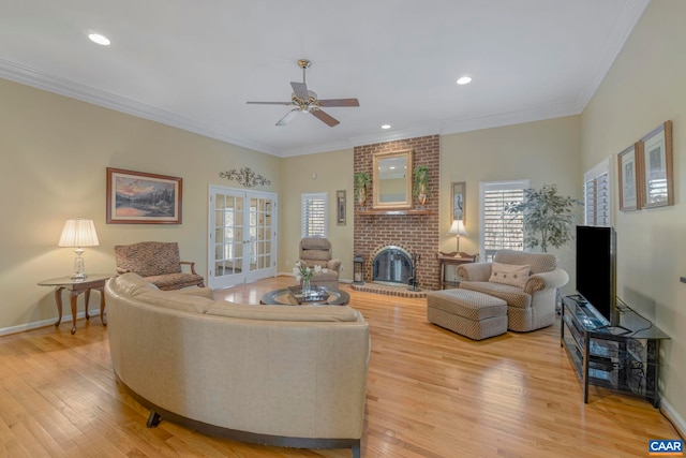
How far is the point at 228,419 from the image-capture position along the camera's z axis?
5.57 feet

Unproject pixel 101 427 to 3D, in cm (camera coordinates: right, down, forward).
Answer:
(-155, 127, 192)

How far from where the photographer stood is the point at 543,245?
4340 mm

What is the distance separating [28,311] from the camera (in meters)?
3.66

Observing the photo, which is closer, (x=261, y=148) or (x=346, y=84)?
(x=346, y=84)

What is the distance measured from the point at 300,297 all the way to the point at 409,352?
4.29ft

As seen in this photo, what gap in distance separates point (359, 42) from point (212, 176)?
4026 mm

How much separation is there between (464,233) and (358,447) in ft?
13.9

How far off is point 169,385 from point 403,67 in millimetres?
3711

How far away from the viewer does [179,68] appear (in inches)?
139

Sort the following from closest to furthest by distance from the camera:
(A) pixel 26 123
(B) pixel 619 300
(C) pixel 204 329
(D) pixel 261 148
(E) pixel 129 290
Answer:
(C) pixel 204 329 → (E) pixel 129 290 → (B) pixel 619 300 → (A) pixel 26 123 → (D) pixel 261 148

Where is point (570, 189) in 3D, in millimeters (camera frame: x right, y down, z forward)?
(3530, -615, 4641)

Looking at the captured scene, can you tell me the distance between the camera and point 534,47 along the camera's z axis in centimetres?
310

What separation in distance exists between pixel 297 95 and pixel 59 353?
355 centimetres

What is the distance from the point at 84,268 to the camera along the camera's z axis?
3.97 meters

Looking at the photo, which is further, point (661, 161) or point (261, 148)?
point (261, 148)

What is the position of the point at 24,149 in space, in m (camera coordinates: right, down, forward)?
(-3.80, -0.95, 3.57)

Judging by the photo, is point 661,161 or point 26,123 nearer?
point 661,161

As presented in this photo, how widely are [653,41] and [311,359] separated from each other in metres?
3.45

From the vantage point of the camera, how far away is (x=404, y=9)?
2539 millimetres

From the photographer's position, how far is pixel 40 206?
370 cm

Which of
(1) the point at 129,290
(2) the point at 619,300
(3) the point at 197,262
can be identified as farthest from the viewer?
(3) the point at 197,262

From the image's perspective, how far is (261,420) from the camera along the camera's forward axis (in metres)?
1.66
